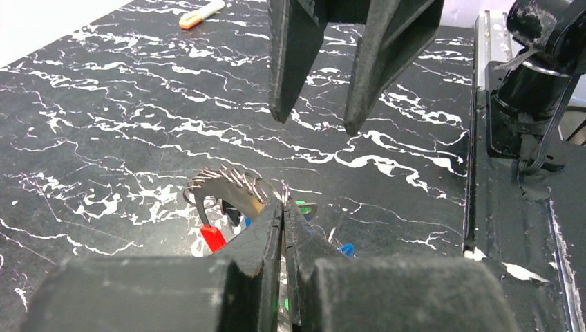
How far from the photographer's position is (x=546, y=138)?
0.964ft

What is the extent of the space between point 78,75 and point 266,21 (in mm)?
334

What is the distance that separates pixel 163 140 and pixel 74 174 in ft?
0.324

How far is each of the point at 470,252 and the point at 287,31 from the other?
0.236m

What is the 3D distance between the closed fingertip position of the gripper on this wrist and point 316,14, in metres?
0.100

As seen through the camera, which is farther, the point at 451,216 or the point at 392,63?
the point at 451,216

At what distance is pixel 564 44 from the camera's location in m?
0.270

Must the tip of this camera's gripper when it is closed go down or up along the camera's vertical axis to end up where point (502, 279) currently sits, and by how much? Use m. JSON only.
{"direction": "down", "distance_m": 0.070}

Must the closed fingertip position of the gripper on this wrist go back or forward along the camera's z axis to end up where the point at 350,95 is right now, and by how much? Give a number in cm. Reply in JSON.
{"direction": "back", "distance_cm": 2.4}

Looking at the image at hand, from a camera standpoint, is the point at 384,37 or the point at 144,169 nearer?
the point at 384,37

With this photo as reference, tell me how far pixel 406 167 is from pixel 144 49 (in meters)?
0.465

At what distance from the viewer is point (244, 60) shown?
470mm

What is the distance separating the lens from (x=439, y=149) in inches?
12.88

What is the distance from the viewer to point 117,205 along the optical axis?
0.292 meters

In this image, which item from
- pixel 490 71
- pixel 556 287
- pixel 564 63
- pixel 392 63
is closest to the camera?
pixel 392 63

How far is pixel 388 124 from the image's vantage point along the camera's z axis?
1.172ft

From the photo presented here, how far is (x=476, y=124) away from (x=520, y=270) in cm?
18.2

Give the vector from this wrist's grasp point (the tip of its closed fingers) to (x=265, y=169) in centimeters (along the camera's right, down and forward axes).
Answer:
(-2.1, -1.7, 16.7)

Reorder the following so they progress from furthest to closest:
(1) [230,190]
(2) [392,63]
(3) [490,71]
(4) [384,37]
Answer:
(3) [490,71] → (1) [230,190] → (2) [392,63] → (4) [384,37]

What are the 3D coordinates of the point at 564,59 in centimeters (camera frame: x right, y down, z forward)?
(26.4, -10.5, 28.2)

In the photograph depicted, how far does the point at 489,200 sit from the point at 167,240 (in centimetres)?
30.3

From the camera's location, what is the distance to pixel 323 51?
1.574 feet

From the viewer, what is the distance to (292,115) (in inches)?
14.73

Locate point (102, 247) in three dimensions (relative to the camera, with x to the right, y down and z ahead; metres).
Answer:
(-0.163, 0.069, 0.261)

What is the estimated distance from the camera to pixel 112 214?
28.4 cm

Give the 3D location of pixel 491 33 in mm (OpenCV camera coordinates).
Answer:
(347, -230, 502)

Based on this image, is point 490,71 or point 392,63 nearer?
point 392,63
